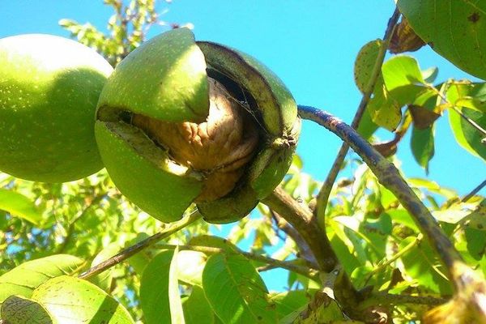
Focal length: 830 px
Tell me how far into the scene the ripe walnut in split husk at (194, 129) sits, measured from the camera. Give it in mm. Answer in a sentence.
The camera sees the ripe walnut in split husk at (194, 129) at a depth of 212 mm.
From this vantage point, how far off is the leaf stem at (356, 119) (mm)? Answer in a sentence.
The camera is separated from the leaf stem at (356, 119) by 250 mm.
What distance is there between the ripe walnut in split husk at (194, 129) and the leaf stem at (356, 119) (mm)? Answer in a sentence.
From the ripe walnut in split husk at (194, 129) to the leaf stem at (356, 119) it is 60 mm.
